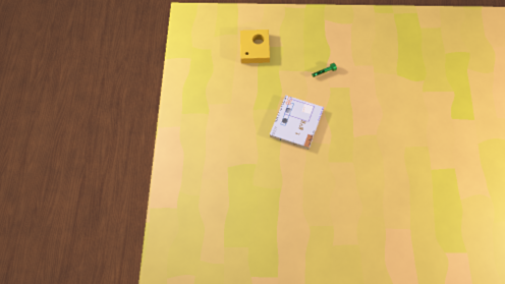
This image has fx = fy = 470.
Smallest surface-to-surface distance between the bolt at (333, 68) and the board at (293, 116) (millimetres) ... 54
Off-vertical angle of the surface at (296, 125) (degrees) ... 90
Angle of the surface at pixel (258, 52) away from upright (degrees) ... 89
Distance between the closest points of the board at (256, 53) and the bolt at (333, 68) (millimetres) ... 83
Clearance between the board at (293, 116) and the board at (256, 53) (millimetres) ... 81
